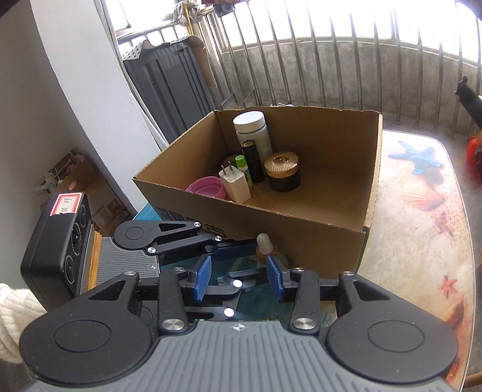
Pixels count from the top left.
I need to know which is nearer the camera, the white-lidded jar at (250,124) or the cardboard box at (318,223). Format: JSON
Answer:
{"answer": "cardboard box"}
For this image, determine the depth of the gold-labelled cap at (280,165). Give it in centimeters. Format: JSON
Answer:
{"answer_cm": 33.9}
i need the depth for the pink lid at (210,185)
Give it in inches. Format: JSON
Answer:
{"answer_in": 15.5}
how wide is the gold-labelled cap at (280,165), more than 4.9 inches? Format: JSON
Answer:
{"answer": false}
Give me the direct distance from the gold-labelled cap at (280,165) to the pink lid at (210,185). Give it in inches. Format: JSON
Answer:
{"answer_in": 5.2}
